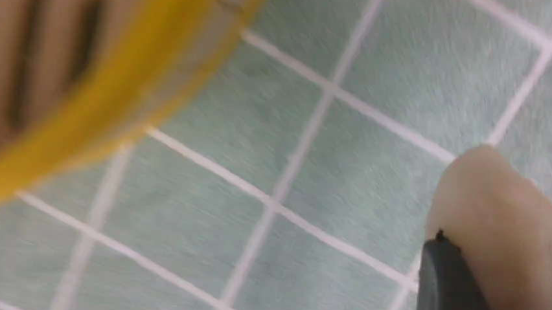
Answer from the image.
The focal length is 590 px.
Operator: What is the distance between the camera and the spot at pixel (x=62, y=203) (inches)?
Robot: Looks like 7.6 in.
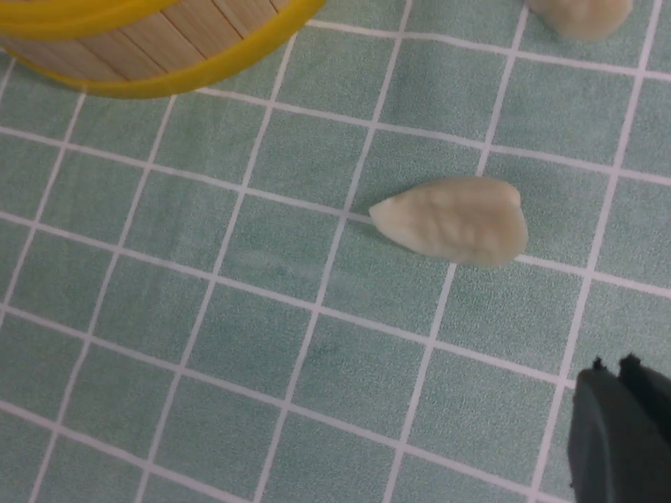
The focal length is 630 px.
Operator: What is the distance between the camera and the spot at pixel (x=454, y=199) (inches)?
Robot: Looks like 8.9 in.
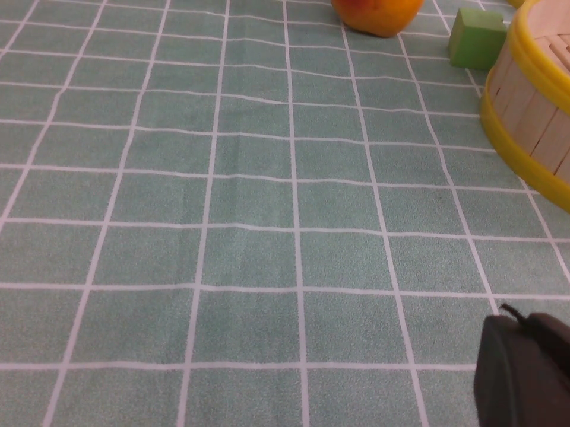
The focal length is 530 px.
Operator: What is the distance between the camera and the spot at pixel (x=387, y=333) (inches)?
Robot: Looks like 9.7 in.
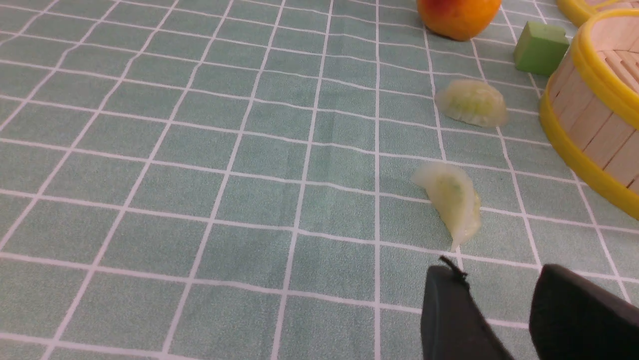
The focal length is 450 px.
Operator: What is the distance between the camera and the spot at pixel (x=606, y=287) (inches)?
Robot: Looks like 10.5 in.
